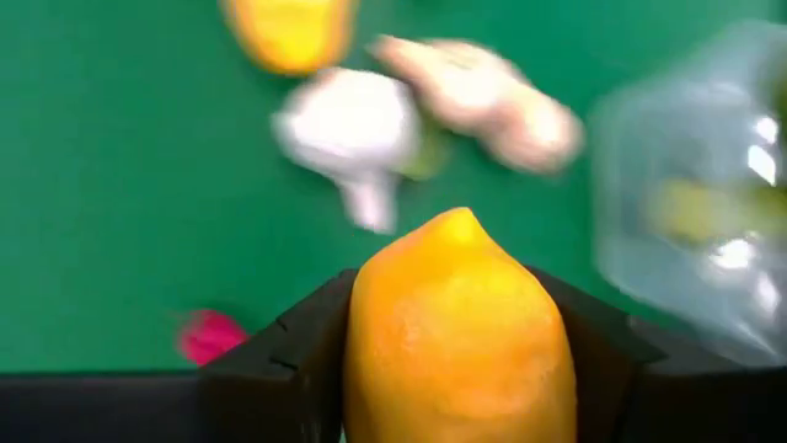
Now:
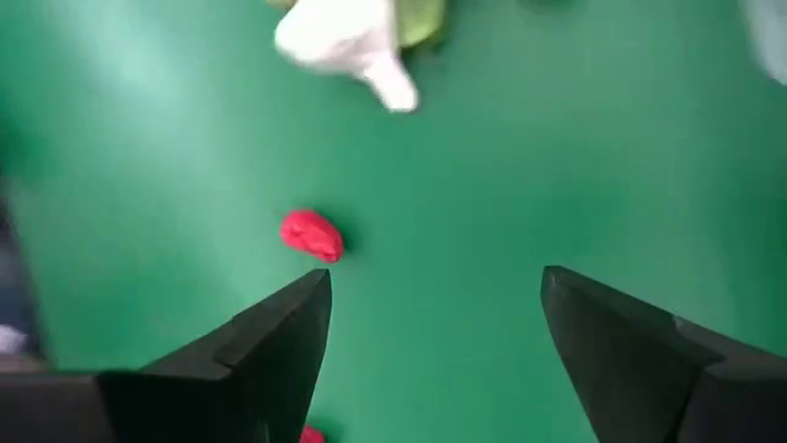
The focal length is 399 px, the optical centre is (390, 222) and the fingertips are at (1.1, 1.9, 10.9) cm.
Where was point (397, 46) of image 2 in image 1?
[395, 171]
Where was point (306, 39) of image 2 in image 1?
[316, 131]
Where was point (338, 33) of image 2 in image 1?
[345, 138]
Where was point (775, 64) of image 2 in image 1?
[616, 280]
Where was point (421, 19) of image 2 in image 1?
[424, 159]
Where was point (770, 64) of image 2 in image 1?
[612, 279]
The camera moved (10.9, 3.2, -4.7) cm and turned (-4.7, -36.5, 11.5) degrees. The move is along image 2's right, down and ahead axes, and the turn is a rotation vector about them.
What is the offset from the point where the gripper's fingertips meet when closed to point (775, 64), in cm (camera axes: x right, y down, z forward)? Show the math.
Same point in image 1: (616, 280)
Lens distortion: small
Without the rotation = (616, 280) rotated by (4.7, 36.5, -11.5) degrees = (1298, 148)
Disparity in x = 1298 − 775 = 523 px
Pixels from centre = 1298 − 390 = 908 px
Depth = (focal length × move right − pixels from centre × move ahead) ÷ disparity = (399 × 10.9 − 908 × (-4.7)) ÷ 523 = (4349.1 − (-4267.6)) ÷ 523 = 8616.7 ÷ 523 = 16.5 cm
Right of the camera ≈ 16.1 cm
Down from the camera ≈ -6.6 cm
From the fingertips = (right, down, depth) − fingertips = (16.1, -6.6, 16.5) − (1.1, 1.9, 10.9) = (15.0, -8.5, 5.6) cm
Between the fingers? no
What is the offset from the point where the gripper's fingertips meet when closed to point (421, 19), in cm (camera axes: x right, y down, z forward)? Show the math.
Same point in image 1: (424, 159)
Lens distortion: small
Without the rotation = (424, 159) rotated by (4.7, 36.5, -11.5) degrees = (718, 59)
Disparity in x = 718 − 421 = 297 px
Pixels from centre = 718 − 390 = 328 px
Depth = (focal length × move right − pixels from centre × move ahead) ÷ disparity = (399 × 10.9 − 328 × (-4.7)) ÷ 297 = (4349.1 − (-1541.6)) ÷ 297 = 5890.7 ÷ 297 = 19.8 cm
Right of the camera = (x − centre x) × depth ÷ focal length = (421 − 390) × 19.8 ÷ 399 = 1.5 cm
Down from the camera = (y − centre y) × depth ÷ focal length = (19 − 222) × 19.8 ÷ 399 = -10.1 cm
From the fingertips = (right, down, depth) − fingertips = (1.5, -10.1, 19.8) − (1.1, 1.9, 10.9) = (0.4, -12.0, 8.9) cm
Between the fingers? no
